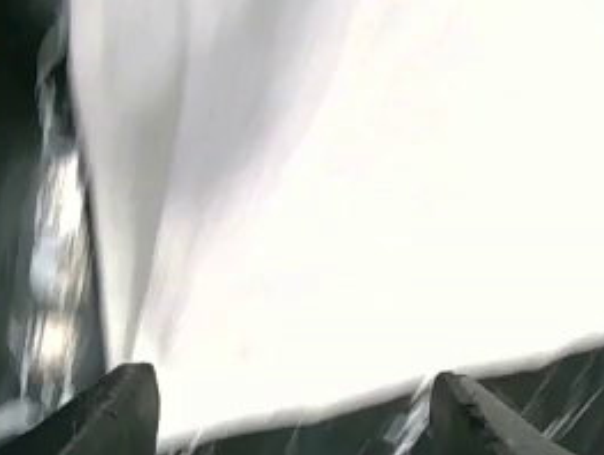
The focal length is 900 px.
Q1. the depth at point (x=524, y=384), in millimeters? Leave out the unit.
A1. 308

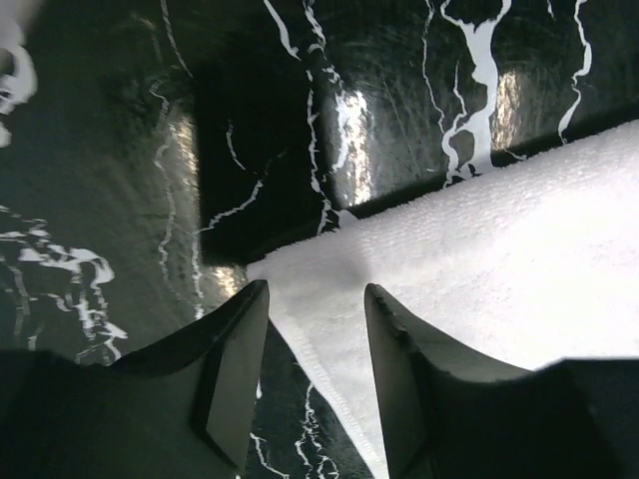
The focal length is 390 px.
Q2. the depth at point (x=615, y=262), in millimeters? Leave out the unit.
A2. 175

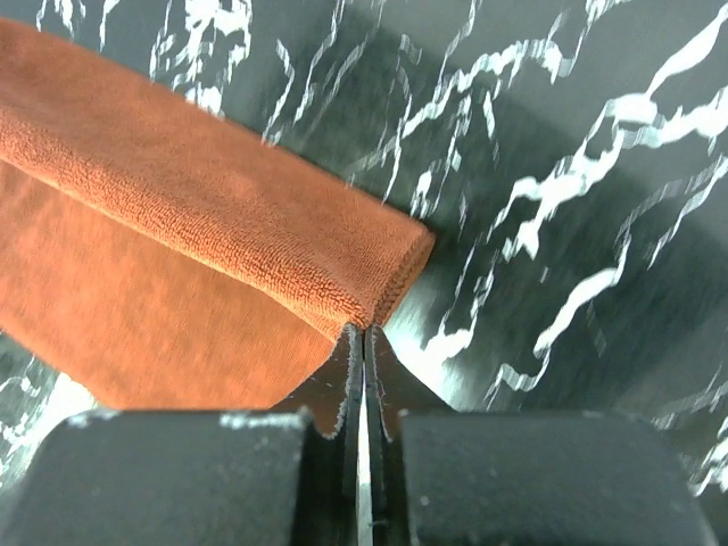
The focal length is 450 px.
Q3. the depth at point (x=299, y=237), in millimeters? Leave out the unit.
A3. 175

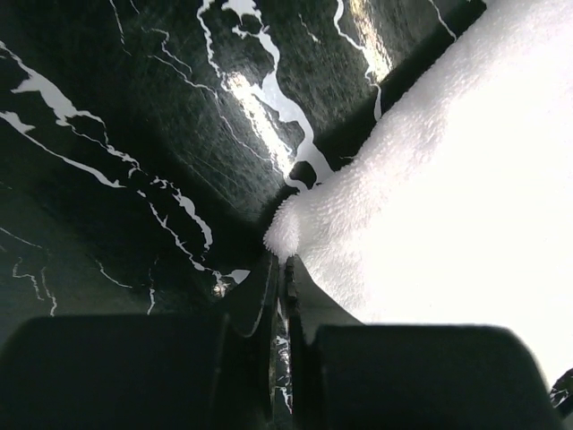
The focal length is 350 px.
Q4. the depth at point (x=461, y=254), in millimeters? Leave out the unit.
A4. 193

